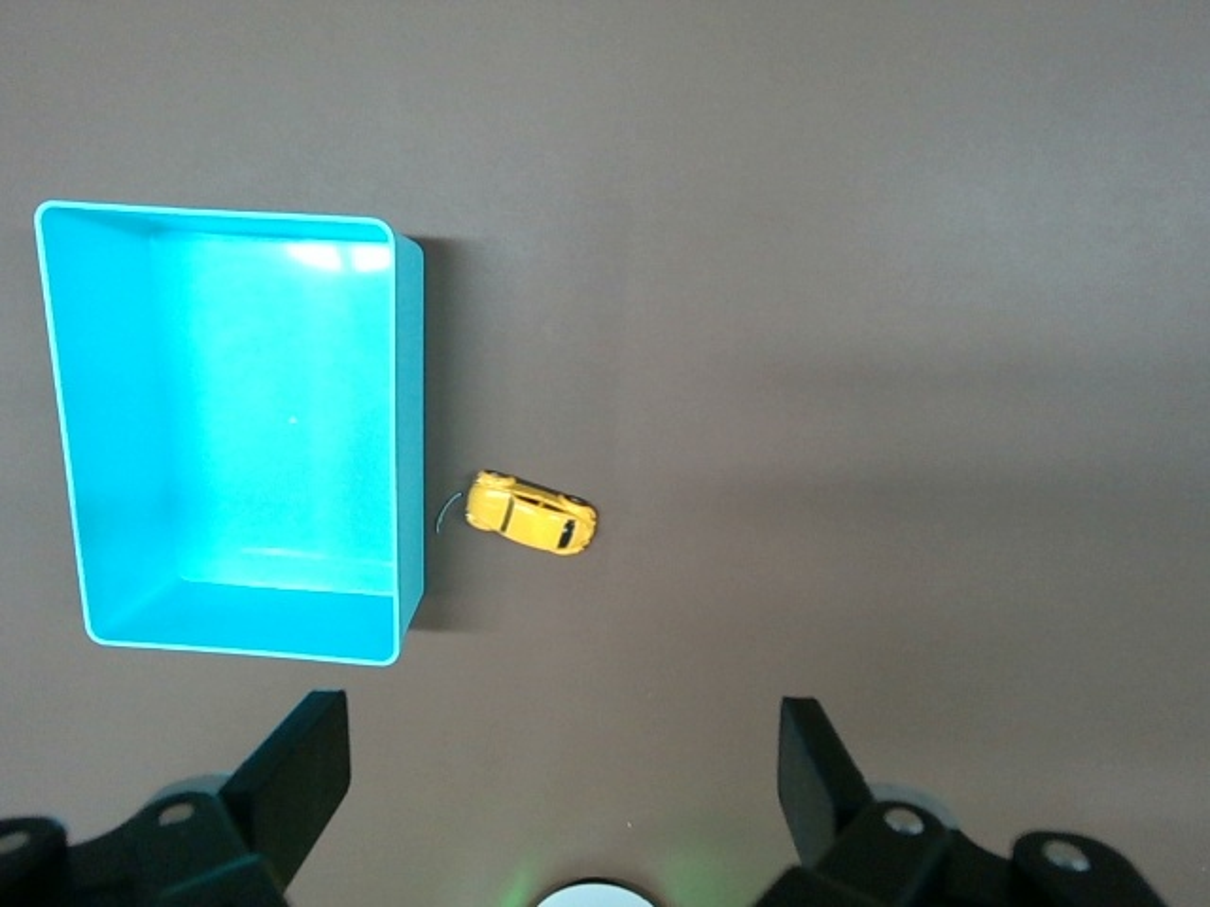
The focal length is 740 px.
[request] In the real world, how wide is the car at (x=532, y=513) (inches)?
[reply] 1.9 inches
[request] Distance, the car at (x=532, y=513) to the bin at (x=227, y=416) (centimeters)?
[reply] 27.1 centimeters
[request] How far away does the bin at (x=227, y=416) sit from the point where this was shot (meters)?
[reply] 0.611 meters
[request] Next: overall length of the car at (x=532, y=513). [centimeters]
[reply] 10.9 centimeters
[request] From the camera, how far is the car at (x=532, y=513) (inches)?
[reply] 23.0 inches
